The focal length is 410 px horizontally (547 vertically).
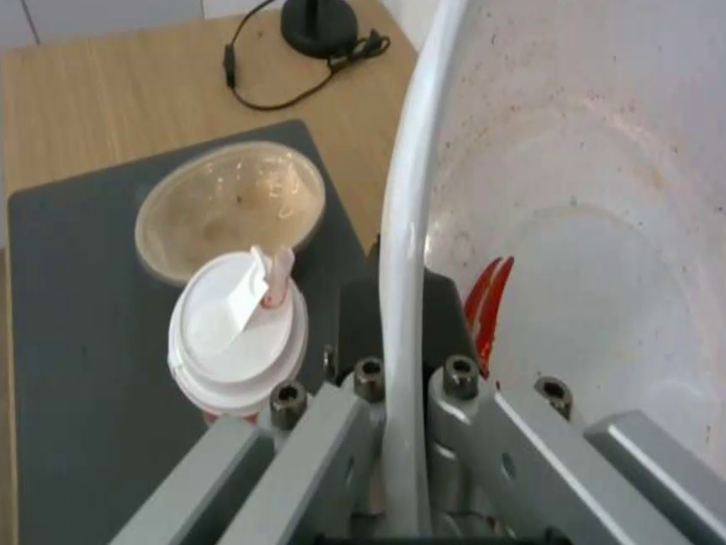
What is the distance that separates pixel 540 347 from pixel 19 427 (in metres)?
0.47

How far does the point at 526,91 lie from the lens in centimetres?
16.8

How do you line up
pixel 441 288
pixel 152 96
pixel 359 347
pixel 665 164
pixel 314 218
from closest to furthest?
pixel 359 347, pixel 441 288, pixel 665 164, pixel 314 218, pixel 152 96

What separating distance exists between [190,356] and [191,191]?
27.5cm

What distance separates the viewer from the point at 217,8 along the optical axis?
112.2 cm

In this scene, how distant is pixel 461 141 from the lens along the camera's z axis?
16.4 centimetres

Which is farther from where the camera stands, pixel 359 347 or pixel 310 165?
pixel 310 165

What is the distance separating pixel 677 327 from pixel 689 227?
33 mm

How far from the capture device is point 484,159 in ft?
0.56

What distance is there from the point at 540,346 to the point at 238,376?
0.554 feet

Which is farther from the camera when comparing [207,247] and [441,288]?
[207,247]

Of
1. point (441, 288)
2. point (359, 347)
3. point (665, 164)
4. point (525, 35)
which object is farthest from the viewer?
point (665, 164)

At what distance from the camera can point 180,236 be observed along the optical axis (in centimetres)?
46.7

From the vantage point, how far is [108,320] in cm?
45.1

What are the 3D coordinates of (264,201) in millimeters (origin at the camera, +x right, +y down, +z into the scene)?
(-127, -69, 526)

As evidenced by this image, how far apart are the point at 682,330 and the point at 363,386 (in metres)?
0.16

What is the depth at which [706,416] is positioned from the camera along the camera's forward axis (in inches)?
7.05

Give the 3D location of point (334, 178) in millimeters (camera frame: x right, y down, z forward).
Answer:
(-44, -106, 616)

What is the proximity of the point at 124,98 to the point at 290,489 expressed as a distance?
69.0 centimetres

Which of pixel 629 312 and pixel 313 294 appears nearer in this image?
pixel 629 312

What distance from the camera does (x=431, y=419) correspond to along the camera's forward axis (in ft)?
0.32

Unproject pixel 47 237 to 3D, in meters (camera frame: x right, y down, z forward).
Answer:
(-0.381, -0.031, 0.482)

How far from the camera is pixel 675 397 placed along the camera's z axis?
182 mm
